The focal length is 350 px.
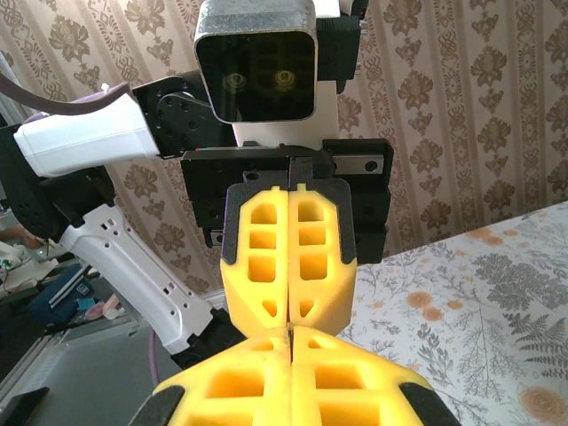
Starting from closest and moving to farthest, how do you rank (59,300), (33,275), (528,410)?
(528,410) < (59,300) < (33,275)

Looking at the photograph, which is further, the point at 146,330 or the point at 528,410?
the point at 146,330

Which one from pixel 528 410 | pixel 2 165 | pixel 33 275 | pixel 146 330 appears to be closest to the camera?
pixel 2 165

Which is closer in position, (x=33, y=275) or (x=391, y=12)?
(x=391, y=12)

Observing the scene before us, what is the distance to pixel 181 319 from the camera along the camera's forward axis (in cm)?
41.4

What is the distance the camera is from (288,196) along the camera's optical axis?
143mm

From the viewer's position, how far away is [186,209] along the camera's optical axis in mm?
720

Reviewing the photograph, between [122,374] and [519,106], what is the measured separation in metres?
0.922

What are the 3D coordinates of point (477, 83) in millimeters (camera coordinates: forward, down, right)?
(659, -247, 366)

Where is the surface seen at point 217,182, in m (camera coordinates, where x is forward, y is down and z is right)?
(0.164, -0.014, -0.032)

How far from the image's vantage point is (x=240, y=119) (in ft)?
0.483

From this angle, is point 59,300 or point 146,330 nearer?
point 146,330

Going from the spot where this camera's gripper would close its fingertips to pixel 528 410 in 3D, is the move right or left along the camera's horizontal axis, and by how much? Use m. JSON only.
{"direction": "right", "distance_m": 0.261}

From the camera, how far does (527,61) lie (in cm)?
64.8

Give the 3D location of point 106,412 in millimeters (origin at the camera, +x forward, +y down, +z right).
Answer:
(562, 327, -295)

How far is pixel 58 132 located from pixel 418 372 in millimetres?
499

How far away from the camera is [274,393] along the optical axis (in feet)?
0.202

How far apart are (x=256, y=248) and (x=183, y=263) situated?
26.58 inches

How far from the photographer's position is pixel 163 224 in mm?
729

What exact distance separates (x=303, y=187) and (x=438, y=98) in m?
0.630

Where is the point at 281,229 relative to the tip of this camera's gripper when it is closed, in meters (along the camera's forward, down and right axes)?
(0.038, -0.029, -0.003)

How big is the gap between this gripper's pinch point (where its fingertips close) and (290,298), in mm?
24

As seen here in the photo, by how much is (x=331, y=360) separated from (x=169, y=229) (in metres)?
0.711

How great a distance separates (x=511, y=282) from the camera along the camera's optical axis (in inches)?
21.25

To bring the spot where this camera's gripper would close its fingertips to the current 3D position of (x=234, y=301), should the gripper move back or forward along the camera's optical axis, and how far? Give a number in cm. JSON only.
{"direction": "forward", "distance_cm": 3.1}

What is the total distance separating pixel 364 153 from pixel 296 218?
0.190 ft

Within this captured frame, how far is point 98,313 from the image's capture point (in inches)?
33.78
